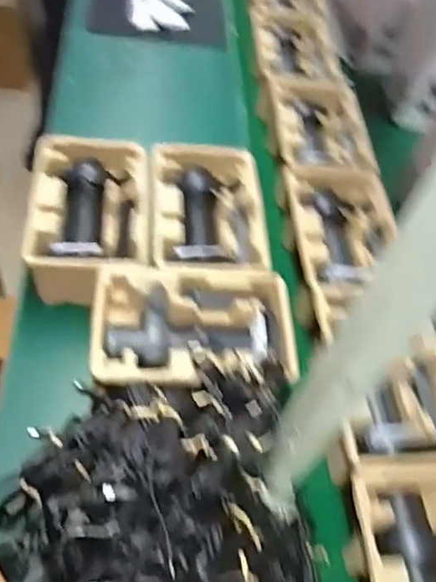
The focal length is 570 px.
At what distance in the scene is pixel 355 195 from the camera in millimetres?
878

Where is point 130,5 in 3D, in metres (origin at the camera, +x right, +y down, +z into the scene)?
(-0.186, -0.604, 1.176)

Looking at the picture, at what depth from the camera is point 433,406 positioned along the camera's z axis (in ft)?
2.187

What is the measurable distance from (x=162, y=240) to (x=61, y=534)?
1.197 ft

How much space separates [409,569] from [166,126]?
0.973m

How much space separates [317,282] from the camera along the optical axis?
72.5 cm

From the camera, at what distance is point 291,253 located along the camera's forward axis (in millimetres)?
853

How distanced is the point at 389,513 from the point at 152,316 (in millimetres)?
330

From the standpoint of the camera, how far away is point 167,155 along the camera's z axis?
2.670ft

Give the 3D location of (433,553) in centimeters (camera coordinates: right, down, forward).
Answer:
(21.3, 25.8, 57.4)

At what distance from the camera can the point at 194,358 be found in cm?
59.1

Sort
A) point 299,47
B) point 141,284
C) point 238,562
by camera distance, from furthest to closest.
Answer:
1. point 299,47
2. point 141,284
3. point 238,562

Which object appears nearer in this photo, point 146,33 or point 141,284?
point 141,284

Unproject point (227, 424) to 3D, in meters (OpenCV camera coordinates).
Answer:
(0.010, 0.138, 0.597)

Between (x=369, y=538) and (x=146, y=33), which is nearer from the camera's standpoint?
(x=369, y=538)

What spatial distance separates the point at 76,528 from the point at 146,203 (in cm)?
40.7

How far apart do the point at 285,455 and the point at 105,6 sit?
0.995 metres

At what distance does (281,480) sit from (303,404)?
0.450ft

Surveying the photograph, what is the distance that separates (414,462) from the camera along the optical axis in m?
0.613

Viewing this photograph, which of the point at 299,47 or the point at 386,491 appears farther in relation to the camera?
the point at 299,47

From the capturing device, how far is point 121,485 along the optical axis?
546 millimetres

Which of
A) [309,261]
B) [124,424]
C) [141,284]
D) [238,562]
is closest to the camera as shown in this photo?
[238,562]

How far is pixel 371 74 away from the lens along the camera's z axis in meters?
1.159
